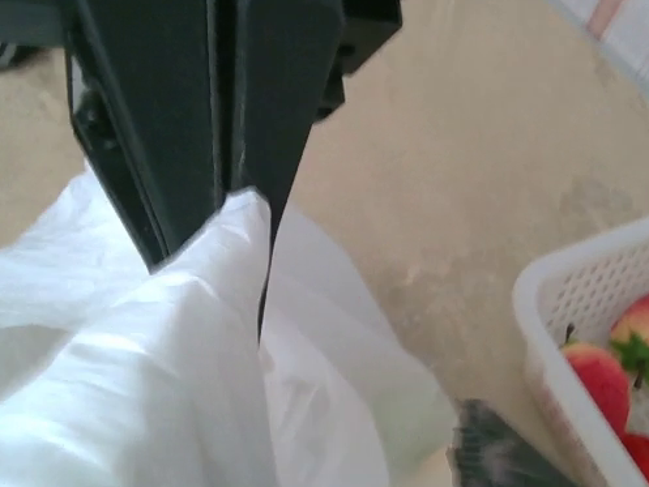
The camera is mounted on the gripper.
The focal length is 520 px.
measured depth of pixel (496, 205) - 45.9 centimeters
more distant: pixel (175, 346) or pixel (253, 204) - pixel (253, 204)
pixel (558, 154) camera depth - 49.9 centimeters
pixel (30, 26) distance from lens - 10.2 centimeters
